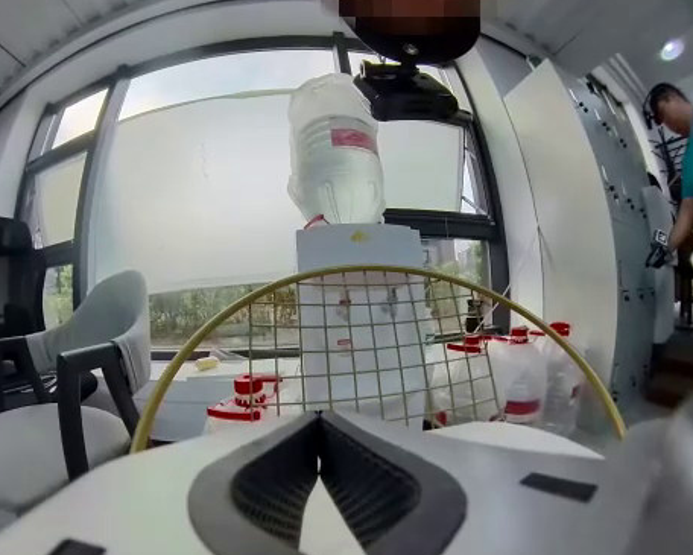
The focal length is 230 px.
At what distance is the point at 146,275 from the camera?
993 millimetres

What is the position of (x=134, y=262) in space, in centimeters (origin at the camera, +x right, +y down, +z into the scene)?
(-119.0, -11.3, 97.8)

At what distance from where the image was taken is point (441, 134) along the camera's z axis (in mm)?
1436

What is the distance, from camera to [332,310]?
469 mm

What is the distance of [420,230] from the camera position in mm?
1232

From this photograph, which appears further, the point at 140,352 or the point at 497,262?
the point at 497,262

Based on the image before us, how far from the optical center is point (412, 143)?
4.577 feet

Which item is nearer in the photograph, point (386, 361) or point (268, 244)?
point (386, 361)

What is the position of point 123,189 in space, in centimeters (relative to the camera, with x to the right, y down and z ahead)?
(-131.4, -57.7, 96.8)

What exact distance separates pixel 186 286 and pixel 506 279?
73.29 inches

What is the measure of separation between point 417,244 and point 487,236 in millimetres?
1096

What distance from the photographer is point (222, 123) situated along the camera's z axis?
3.659 feet

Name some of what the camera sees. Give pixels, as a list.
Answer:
- large window (207,210)
- grey armchair (55,424)
- water dispenser (350,245)

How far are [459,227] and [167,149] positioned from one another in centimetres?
178.8

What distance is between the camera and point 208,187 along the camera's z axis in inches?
43.06

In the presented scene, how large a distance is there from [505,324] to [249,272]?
1551 millimetres

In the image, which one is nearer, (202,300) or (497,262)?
(202,300)

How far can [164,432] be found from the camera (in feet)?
1.98
